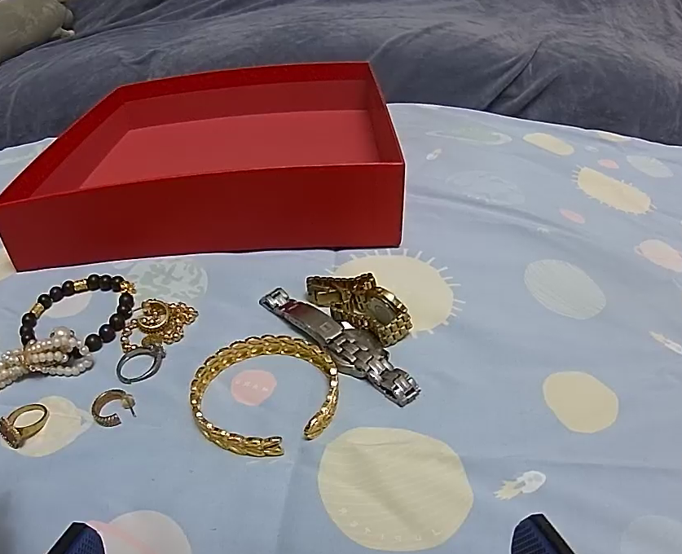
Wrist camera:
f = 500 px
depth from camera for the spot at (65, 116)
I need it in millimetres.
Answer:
868 mm
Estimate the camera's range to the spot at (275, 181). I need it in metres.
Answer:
0.250 m
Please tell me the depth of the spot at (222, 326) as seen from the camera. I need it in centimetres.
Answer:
22.9 cm
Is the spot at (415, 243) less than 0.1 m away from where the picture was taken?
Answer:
no
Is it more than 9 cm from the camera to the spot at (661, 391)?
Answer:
yes
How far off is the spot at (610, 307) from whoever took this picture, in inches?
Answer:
9.4 in
